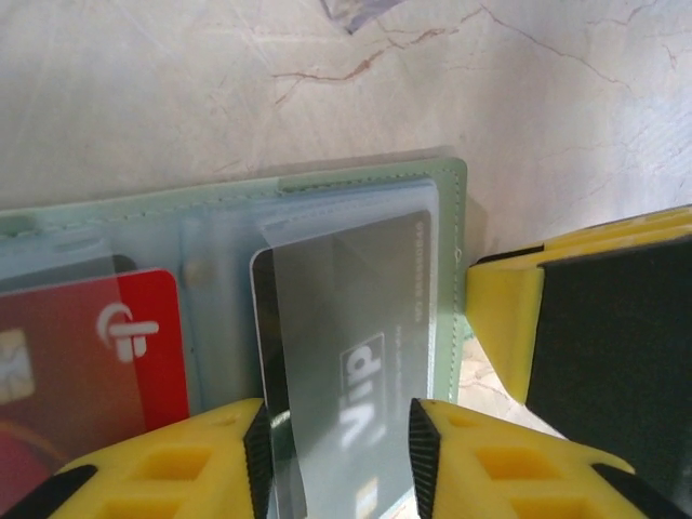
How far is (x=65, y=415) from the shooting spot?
0.219 feet

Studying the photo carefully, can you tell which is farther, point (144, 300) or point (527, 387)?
point (527, 387)

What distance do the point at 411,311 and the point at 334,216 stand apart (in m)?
0.036

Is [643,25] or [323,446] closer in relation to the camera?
[323,446]

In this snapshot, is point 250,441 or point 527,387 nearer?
point 250,441

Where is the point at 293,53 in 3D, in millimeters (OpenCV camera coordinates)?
(-9, -42, 86)

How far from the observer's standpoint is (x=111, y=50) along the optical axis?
0.223 feet

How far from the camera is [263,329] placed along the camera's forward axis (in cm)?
8.4

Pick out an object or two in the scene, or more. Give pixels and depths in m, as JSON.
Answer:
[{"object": "red credit card", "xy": [87, 357], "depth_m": 0.067}, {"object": "black credit card", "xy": [346, 324], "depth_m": 0.097}]

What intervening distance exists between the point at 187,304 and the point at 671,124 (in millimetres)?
251

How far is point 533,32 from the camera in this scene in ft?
0.430

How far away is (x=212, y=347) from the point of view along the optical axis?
3.18 inches

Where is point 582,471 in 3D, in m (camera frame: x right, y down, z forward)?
(0.035, 0.030, 0.060)

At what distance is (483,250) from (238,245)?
9.0cm

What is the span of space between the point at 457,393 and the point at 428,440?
0.079 m

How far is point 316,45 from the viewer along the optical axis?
0.292ft

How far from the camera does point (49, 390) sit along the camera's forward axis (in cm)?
6.5

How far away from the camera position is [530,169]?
0.481 ft
